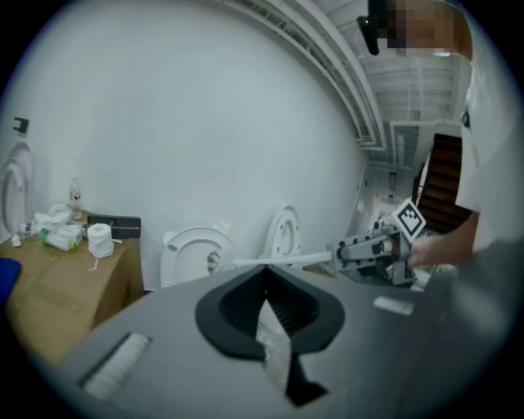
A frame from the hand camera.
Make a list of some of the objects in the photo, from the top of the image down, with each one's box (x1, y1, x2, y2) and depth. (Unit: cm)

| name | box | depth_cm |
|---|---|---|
| white toilet seat | [261, 205, 301, 258] | 111.4 |
| white toilet seat | [160, 227, 233, 288] | 48.7 |

